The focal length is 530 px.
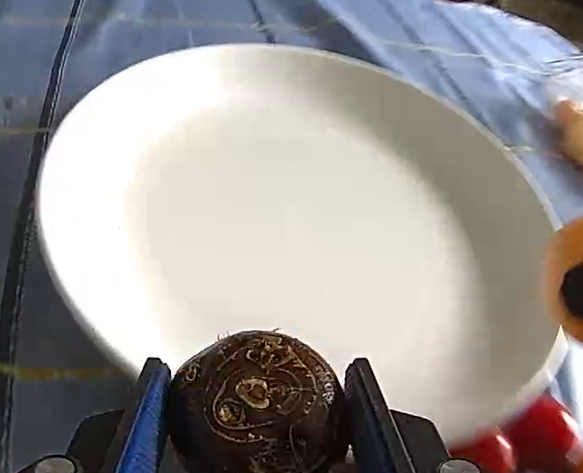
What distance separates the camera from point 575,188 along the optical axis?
0.37 metres

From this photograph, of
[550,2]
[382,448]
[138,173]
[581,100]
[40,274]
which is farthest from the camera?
[550,2]

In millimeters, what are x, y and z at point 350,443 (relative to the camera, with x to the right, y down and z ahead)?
(13, 44, 106)

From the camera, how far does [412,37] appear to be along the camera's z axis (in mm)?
491

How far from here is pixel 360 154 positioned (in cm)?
31.4

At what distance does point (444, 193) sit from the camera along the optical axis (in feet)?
0.99

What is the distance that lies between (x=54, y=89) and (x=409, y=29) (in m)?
0.36

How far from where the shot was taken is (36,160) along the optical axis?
0.26 meters

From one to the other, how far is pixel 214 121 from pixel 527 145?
0.836 ft

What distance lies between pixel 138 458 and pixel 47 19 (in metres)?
0.41

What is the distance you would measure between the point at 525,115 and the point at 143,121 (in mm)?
336

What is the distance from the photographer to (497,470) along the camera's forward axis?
0.558 feet

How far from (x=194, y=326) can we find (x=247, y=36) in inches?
11.29

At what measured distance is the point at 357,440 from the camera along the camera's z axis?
101mm

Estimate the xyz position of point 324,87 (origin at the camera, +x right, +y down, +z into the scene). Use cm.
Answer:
(2.2, -9.5, 32.7)

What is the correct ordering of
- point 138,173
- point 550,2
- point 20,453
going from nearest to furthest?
1. point 20,453
2. point 138,173
3. point 550,2

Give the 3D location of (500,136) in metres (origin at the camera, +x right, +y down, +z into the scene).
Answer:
(0.166, -0.079, 0.389)

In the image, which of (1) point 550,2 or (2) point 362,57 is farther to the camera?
(1) point 550,2

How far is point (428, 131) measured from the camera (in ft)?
1.05

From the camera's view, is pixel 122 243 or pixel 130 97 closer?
pixel 122 243

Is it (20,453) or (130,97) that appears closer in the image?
(20,453)

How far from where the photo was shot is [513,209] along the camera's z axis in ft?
0.92

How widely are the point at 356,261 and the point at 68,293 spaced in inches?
5.40
